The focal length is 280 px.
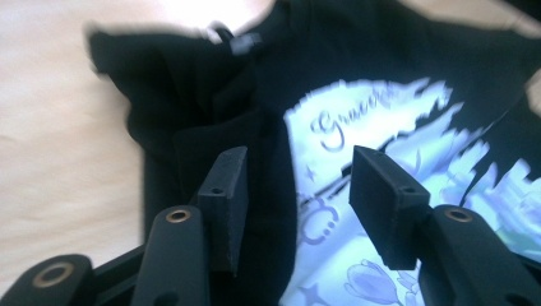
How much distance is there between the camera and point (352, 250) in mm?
143

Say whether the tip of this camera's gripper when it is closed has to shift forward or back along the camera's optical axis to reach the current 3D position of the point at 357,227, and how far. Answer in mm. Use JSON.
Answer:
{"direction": "forward", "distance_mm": 37}

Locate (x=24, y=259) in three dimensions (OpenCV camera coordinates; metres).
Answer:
(-0.107, 0.046, 0.120)

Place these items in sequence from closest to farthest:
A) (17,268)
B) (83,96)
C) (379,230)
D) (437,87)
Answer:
(379,230) < (17,268) < (83,96) < (437,87)

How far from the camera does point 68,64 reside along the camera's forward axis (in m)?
0.18

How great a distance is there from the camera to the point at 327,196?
0.515 feet

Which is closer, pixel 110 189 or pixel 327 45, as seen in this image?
pixel 110 189

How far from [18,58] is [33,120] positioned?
0.06 m

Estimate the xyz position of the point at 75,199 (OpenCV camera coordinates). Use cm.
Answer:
(-9.7, 2.3, 13.6)

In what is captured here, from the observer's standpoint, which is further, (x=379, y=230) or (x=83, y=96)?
(x=83, y=96)

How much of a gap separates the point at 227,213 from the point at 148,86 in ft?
0.37

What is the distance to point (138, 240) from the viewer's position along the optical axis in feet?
0.43

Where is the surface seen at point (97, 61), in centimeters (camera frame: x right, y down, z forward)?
(-9.6, -5.1, 15.2)

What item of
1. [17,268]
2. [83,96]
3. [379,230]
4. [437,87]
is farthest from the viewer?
[437,87]

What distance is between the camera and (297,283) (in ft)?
0.43

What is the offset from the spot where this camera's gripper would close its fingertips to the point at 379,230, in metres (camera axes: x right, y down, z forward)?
(0.023, 0.015, -0.032)

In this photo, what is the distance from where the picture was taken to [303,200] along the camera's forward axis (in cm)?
15.4

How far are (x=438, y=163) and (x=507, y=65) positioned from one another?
5.27 inches

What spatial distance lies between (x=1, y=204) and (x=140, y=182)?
61 mm

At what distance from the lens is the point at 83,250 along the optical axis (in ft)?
0.41

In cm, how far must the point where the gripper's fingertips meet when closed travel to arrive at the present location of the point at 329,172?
5.8

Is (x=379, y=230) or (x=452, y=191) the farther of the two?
(x=452, y=191)

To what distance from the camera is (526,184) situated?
18.4 centimetres

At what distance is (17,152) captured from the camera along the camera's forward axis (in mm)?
145

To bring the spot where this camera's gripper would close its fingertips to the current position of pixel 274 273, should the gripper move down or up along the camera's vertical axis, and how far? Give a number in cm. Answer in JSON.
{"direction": "down", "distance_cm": 4.0}

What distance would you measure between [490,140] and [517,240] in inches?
2.84

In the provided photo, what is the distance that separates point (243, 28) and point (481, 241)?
220 mm
